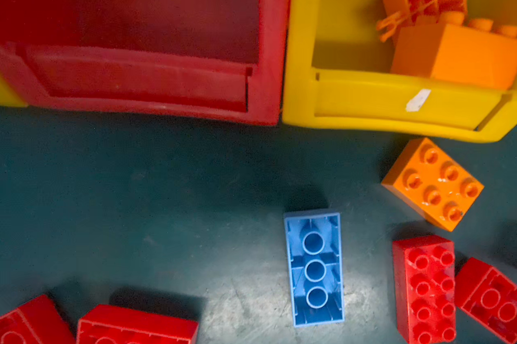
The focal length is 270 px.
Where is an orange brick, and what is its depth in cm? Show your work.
Location: (431, 182)
Edges: (399, 156), (467, 211)
Span in pixels = √((467 − 399)² + (211 − 156)²) = 87 px
True span ≈ 5.3 cm
Distance = focal length × true span / span in pixels = 270 × 5.3 / 87 = 16.4 cm
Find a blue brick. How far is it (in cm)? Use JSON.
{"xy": [314, 269], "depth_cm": 17.2}
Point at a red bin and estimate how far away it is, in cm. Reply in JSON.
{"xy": [143, 85], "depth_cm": 12.6}
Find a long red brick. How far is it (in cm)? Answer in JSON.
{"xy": [425, 290], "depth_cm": 17.4}
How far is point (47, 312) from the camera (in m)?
0.171
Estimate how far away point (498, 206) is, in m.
0.191
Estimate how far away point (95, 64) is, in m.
0.118
